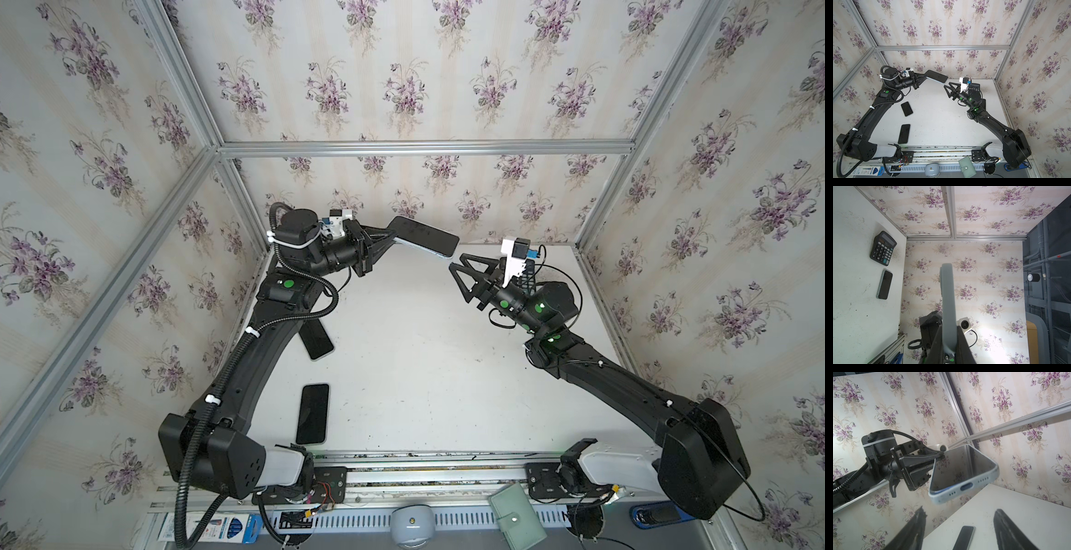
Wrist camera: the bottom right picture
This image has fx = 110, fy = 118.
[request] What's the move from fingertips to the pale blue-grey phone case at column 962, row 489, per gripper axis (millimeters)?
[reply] right: 5, up: 16 and forward: 11
